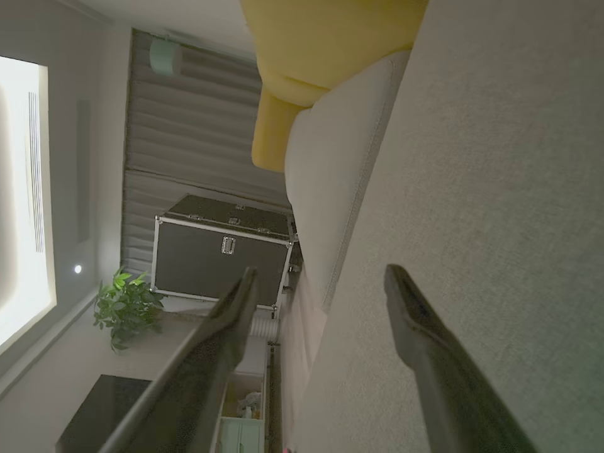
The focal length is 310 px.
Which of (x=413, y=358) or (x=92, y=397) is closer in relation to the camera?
(x=413, y=358)

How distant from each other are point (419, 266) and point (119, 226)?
13.769 feet

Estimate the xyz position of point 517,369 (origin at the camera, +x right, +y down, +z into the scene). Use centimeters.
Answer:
(9.8, 6.5, 13.0)

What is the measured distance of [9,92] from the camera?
7.186 feet

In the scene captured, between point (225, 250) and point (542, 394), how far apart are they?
276.2cm

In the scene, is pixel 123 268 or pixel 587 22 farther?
pixel 123 268

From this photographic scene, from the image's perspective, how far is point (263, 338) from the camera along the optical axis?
10.512 ft

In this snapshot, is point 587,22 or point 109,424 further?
point 109,424

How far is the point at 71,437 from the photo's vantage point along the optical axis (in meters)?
2.109

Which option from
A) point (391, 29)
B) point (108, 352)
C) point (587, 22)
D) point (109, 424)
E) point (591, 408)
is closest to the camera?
point (591, 408)

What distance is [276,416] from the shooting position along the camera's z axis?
2.644 meters

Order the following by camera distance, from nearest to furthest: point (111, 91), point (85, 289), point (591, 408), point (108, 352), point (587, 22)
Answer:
point (591, 408)
point (587, 22)
point (108, 352)
point (111, 91)
point (85, 289)

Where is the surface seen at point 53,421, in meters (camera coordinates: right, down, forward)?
(-1.904, 1.487, 2.264)

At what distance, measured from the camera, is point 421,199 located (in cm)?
24.5

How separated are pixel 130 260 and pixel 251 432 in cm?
272.5

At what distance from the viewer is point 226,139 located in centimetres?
357.9

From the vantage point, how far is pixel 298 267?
2898mm

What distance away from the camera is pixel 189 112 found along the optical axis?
3.486m

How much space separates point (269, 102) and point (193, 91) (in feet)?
4.055

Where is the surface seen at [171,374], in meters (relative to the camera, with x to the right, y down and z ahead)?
(-0.028, 0.032, 0.066)

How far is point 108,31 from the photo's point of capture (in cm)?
318.2

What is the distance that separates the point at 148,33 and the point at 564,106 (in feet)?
13.082

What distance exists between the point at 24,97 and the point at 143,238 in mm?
1885
